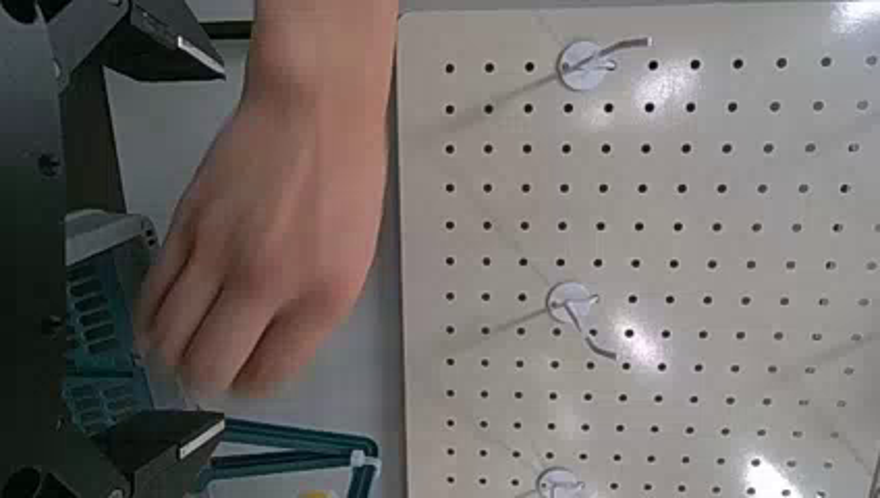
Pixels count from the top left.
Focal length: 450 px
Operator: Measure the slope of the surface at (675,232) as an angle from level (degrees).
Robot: About 2 degrees.
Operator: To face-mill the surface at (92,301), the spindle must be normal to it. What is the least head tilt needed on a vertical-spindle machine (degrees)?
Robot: About 7 degrees.
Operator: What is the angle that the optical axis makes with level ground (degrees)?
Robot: About 76 degrees.
